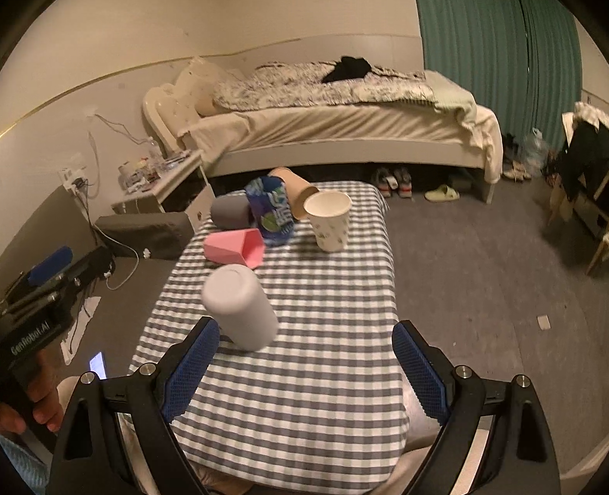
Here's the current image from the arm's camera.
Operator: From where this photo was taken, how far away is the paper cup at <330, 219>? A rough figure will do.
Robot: About 0.34m.
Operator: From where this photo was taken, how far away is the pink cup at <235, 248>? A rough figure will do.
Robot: About 0.35m.
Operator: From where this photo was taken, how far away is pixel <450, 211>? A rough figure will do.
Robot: About 1.20m.
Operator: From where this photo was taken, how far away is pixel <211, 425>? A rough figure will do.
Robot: About 0.21m.
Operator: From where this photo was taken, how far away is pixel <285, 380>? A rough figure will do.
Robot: About 0.25m.
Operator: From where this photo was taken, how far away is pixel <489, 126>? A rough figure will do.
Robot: About 0.90m.
